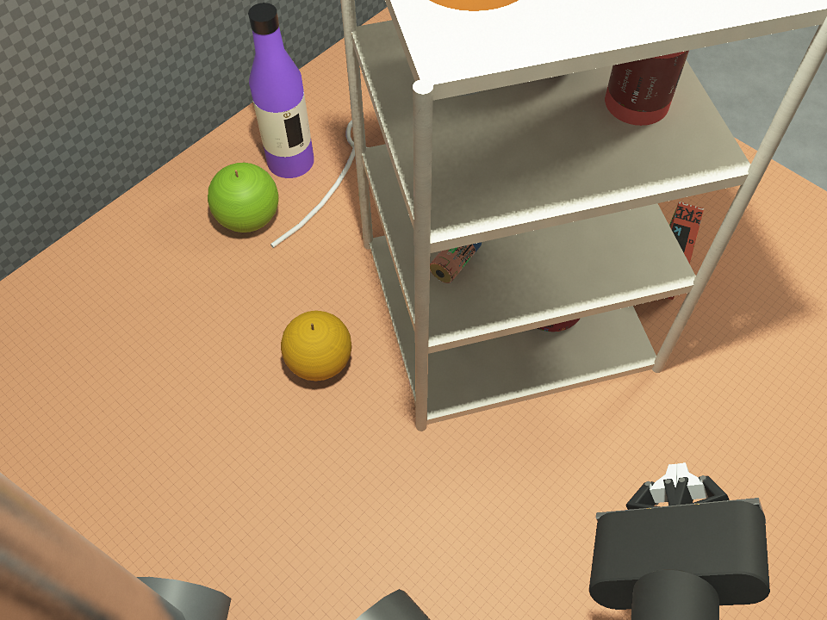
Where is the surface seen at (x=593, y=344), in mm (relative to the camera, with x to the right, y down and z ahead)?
(196, 37, 942)

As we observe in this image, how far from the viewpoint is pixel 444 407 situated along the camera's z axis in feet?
2.96

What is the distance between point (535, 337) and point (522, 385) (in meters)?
0.06

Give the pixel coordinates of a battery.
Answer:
(452, 262)

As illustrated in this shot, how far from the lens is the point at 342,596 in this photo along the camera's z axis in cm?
81.5

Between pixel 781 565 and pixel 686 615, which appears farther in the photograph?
pixel 781 565

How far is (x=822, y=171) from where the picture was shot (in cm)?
212.4

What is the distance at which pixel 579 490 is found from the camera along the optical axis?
2.848 ft

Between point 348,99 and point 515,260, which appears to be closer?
point 515,260

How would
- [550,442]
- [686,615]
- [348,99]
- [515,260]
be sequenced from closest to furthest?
1. [686,615]
2. [515,260]
3. [550,442]
4. [348,99]

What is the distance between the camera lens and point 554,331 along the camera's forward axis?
942mm

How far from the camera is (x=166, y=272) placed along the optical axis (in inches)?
39.77

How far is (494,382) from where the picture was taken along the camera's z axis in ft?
3.01

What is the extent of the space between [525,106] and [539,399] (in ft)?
1.13

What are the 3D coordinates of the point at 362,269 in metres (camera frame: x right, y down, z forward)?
(-0.060, -0.047, 1.010)

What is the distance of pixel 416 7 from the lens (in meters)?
0.53

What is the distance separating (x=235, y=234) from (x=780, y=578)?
2.286 ft

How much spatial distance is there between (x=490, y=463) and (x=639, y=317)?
0.25 meters
